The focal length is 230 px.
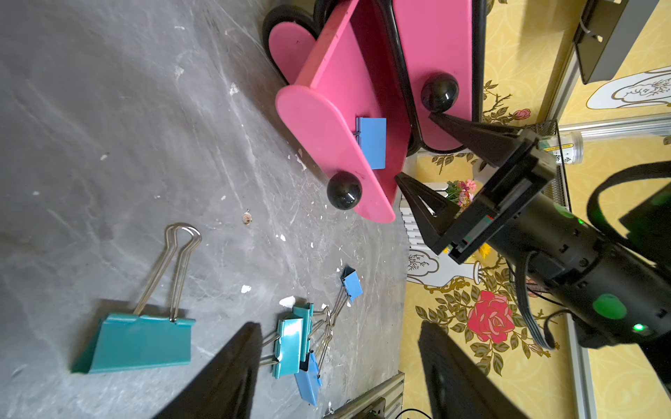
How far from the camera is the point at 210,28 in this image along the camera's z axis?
18.1 cm

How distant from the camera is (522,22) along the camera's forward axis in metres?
0.517

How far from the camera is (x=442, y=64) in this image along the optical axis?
195 millimetres

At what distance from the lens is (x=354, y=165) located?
186 mm

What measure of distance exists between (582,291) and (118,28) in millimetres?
338

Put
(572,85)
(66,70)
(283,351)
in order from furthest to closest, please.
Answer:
1. (572,85)
2. (283,351)
3. (66,70)

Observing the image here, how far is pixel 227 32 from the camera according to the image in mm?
194

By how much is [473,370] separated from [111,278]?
0.178 m

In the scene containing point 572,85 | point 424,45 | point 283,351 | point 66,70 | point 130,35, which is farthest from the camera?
point 572,85

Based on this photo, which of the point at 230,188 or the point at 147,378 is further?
the point at 230,188

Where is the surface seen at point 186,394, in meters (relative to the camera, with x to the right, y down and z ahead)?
(-0.040, 0.048, 0.063)

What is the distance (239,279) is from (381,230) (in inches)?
14.59

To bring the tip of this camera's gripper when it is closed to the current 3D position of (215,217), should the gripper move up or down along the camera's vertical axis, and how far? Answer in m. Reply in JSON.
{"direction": "up", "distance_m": 0.040}

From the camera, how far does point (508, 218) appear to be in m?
0.177

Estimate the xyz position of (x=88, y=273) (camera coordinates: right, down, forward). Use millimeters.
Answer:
(-131, 35, 123)

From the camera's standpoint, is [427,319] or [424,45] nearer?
[424,45]

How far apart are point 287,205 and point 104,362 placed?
170 mm

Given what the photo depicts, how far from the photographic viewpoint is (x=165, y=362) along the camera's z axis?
0.137 m

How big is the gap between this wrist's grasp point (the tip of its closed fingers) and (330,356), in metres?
0.286

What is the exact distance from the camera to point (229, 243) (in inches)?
7.70

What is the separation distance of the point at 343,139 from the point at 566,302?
0.206 m

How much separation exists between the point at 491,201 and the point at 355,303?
11.46 inches

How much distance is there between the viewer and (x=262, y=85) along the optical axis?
0.745 feet

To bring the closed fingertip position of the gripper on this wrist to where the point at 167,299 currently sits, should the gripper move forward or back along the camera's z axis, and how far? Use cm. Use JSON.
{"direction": "forward", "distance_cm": 6.0}

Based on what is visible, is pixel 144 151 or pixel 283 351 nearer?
pixel 144 151

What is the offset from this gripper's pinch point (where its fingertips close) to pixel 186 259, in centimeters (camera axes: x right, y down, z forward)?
(-10.4, -1.4, 6.7)

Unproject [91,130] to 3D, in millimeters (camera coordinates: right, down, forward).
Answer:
(-131, -36, 124)
